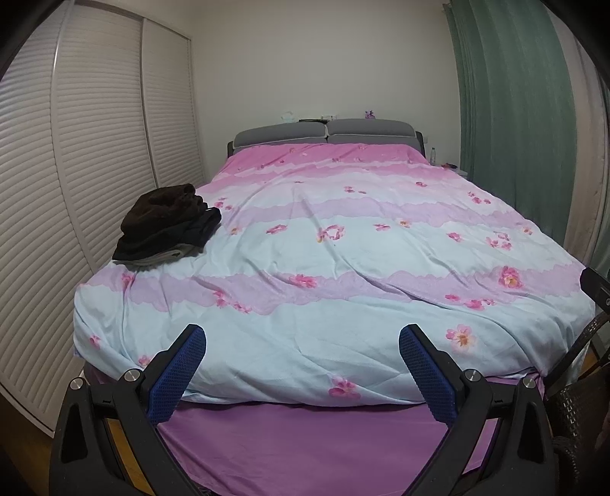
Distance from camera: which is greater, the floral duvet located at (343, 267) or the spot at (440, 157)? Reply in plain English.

The more distant is the spot at (440, 157).

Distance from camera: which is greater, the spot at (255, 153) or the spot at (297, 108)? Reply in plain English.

The more distant is the spot at (297, 108).

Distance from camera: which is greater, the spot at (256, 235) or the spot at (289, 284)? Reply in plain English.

The more distant is the spot at (256, 235).

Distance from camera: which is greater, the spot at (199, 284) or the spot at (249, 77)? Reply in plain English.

The more distant is the spot at (249, 77).

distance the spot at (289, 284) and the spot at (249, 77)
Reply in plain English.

Around 244.9 centimeters, point to point.

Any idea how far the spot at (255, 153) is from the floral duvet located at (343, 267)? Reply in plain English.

It comes to 147.2 centimeters.

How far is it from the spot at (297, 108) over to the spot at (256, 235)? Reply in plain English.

Somewhere around 201.9 centimeters.

